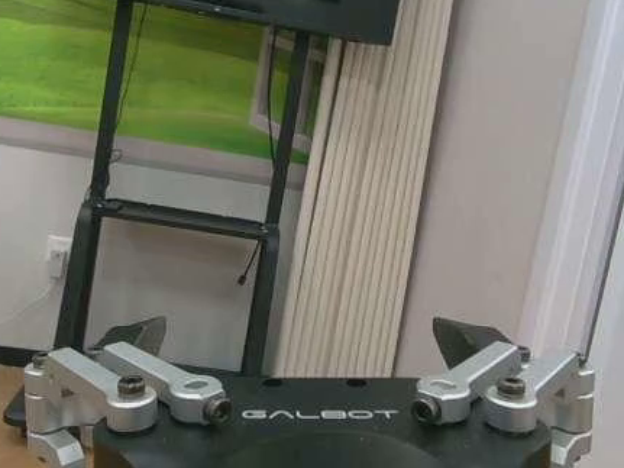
Input: Between point (x=265, y=304) and point (x=255, y=196), which is nearer the lens? Answer in a sentence.
Output: From the camera's viewpoint, the closer of point (x=255, y=196) and point (x=265, y=304) is point (x=265, y=304).
Input: From this vantage point, how far off is point (x=45, y=209)? In m, please. Answer in a sentence.
Output: The distance between the lens and point (x=45, y=209) is 1.70 m.
Input: Camera-to-point (x=343, y=322) range? In m, please. Answer in a sentence.
Output: In this image, the depth of point (x=343, y=322) is roughly 1.79 m.
Input: is point (x=390, y=71) further away than 0.83 m from cam
Output: yes
Input: how about point (x=546, y=344), is it farther than 0.58 m from the camera
Output: yes
Input: i need the depth for point (x=516, y=93)
In m, please. Answer in a sentence.
Output: In this image, the depth of point (x=516, y=93) is roughly 1.40 m.
Input: Distance between point (x=255, y=196) and point (x=390, y=71) please
In m, please. Answer in a sentence.
Output: Point (x=255, y=196) and point (x=390, y=71) sit about 0.57 m from each other.
